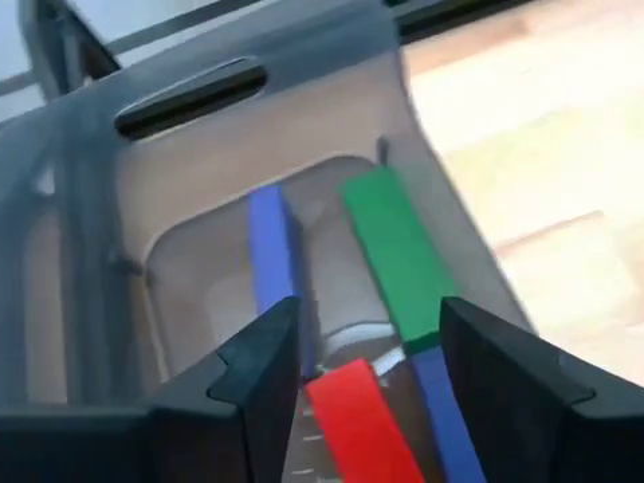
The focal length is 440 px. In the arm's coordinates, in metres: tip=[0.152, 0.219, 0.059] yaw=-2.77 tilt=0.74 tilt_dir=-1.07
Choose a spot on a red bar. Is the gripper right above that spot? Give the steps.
Red bar: at (357, 423)
Spot straight below the gripper: (374, 357)
Gap right in the picture ≈ -0.006 m
Gap up in the picture ≈ -0.024 m
Picture right, in the arm's axes = (cos(yaw), sin(yaw)) = (cos(-2.77), sin(-2.77)) = (-0.932, -0.363)
Picture up, in the arm's axes = (-sin(yaw), cos(yaw)) = (0.363, -0.932)
Move = gap right × picture right + gap up × picture up = -0.006 × (-0.932, -0.363) + (-0.024) × (0.363, -0.932) = (-0.003, 0.025) m
Goal = tip + move = (0.152, 0.219) + (-0.003, 0.025) = (0.149, 0.244) m
Length of the move = √((-0.003)² + 0.025²) = 0.025 m
Lined up (within 0.02 m)? 0.025 ≥ 0.02, so no
